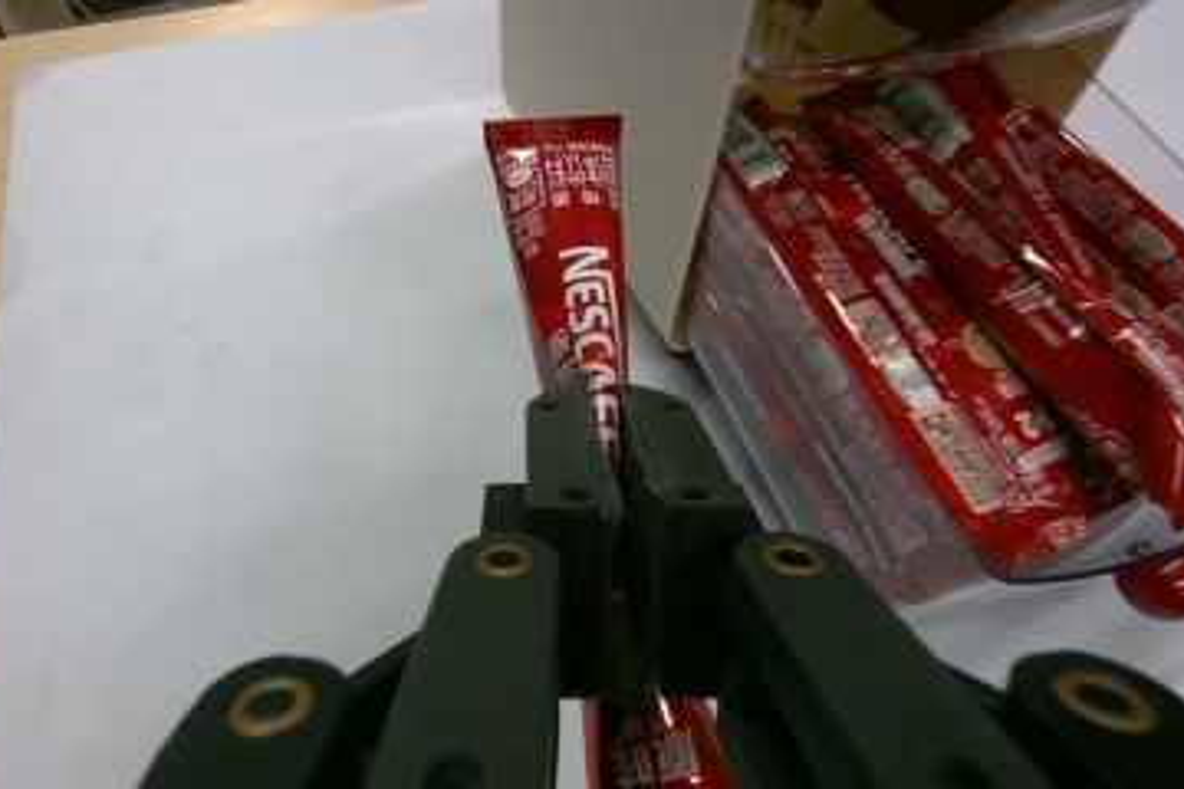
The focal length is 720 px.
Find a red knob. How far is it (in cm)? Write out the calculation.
Position in the image: (1165, 583)
Opposite edges: (1159, 559), (1177, 619)
Size in pixels = √((1177 − 1159)² + (619 − 559)²) = 63 px
Physical size ≈ 1.3 cm
Distance = focal length × physical size / size in pixels = 720 × 1.3 / 63 = 14.9 cm
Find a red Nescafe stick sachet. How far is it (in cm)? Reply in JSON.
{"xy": [567, 274], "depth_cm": 12.8}
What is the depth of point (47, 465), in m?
0.21
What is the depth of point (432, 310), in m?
0.25
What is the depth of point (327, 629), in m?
0.18
